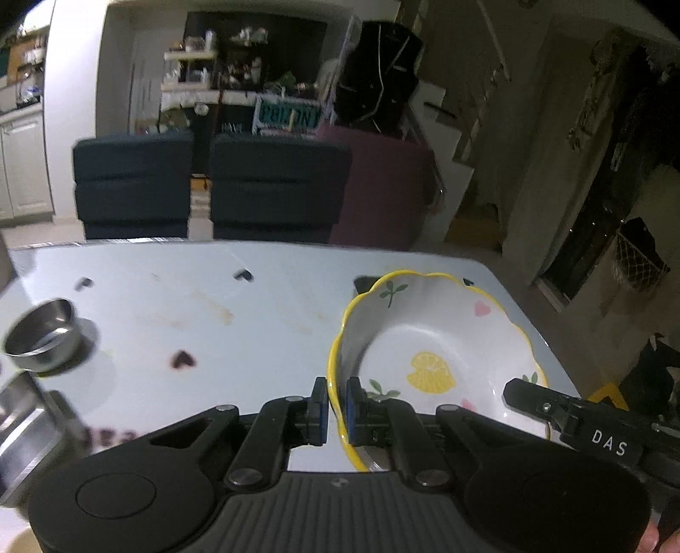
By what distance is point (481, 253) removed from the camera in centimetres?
248.7

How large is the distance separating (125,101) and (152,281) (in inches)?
83.12

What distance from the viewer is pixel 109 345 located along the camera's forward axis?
0.311 metres

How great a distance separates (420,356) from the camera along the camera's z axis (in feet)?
0.701

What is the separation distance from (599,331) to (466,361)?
7.339ft

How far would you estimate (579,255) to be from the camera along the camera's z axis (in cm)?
188.8

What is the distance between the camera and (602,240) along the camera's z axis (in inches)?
64.90

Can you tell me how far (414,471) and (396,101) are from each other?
6.571 feet

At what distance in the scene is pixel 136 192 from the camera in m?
0.698

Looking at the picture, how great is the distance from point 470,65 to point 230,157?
5.957 feet

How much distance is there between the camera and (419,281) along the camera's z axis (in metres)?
0.208

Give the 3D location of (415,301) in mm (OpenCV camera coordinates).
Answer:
(51, -8, 214)

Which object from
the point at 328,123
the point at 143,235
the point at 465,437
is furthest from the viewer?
the point at 328,123

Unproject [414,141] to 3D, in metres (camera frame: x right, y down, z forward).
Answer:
(0.480, -1.107, 1.798)

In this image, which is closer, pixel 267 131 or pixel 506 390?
pixel 506 390

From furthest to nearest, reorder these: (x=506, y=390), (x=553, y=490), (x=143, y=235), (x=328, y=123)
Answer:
1. (x=328, y=123)
2. (x=143, y=235)
3. (x=506, y=390)
4. (x=553, y=490)

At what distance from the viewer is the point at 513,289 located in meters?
2.205

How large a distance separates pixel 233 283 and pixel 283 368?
16.2 centimetres

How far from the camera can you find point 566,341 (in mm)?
1897

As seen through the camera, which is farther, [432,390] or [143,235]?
[143,235]

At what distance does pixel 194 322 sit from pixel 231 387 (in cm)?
10.8

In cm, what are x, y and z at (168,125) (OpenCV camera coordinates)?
(-105.8, -115.7, 149.5)

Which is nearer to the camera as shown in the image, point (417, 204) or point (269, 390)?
point (269, 390)
